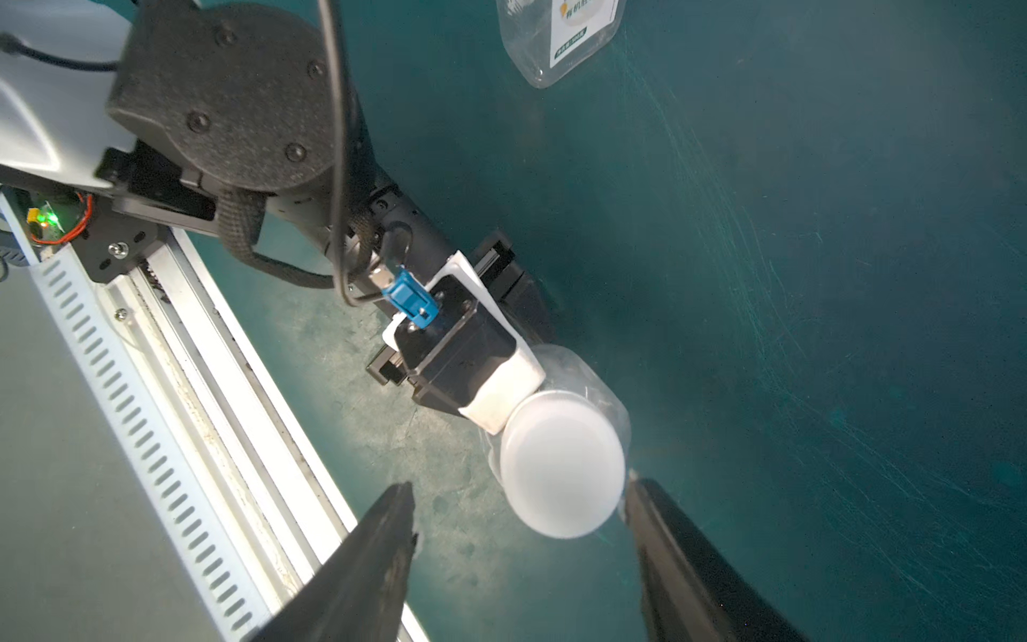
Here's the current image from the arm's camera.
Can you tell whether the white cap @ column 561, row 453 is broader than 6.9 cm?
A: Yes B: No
B
